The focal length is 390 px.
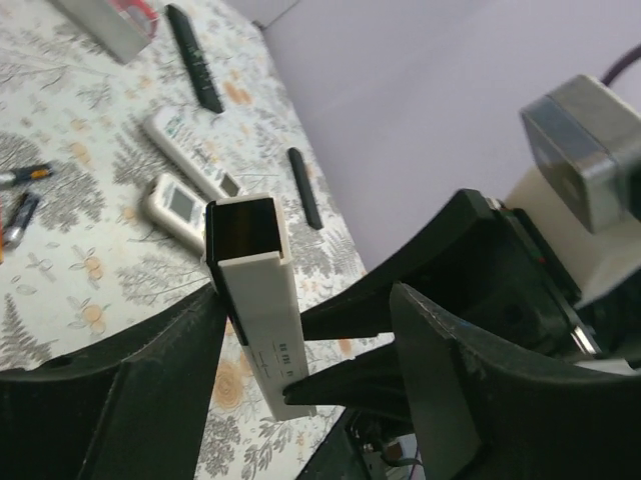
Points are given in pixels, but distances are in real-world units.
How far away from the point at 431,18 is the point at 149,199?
0.686 m

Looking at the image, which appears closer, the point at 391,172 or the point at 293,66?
the point at 391,172

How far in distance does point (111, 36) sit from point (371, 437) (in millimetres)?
537

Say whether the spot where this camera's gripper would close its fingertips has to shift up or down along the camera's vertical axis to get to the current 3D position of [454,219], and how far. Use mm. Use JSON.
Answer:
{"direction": "up", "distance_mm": 29}

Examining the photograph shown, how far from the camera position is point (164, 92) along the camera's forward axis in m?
0.434

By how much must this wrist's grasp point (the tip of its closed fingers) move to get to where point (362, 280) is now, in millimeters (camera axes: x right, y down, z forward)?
(26, 1, 50)

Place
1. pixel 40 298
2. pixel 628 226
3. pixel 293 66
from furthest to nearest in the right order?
1. pixel 293 66
2. pixel 40 298
3. pixel 628 226

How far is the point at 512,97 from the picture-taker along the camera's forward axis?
70.1 cm

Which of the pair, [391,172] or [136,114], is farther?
[391,172]

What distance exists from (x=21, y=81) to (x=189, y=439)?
0.995ft

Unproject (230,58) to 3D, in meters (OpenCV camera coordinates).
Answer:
(-0.134, -0.304, 0.639)

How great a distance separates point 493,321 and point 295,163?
0.558m

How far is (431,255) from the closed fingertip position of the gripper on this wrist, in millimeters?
66

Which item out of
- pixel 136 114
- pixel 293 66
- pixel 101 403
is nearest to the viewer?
pixel 101 403

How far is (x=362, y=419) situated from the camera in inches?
19.68

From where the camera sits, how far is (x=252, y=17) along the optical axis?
32.93 inches

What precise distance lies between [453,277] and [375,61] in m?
0.722

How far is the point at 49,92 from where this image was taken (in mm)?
299

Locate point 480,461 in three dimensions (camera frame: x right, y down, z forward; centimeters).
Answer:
(3.2, 4.2, 7.4)

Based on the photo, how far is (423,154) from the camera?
77.0 cm

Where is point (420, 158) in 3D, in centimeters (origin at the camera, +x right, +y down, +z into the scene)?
(21.2, -16.8, 77.3)

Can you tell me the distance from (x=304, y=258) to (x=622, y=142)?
1.532ft

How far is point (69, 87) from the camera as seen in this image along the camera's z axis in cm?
31.8

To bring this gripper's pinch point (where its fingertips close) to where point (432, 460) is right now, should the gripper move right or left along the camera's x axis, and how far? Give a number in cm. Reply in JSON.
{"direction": "right", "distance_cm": 3.2}

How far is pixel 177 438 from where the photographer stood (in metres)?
0.097

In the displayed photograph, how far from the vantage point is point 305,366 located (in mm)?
176

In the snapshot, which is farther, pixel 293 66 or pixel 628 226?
pixel 293 66
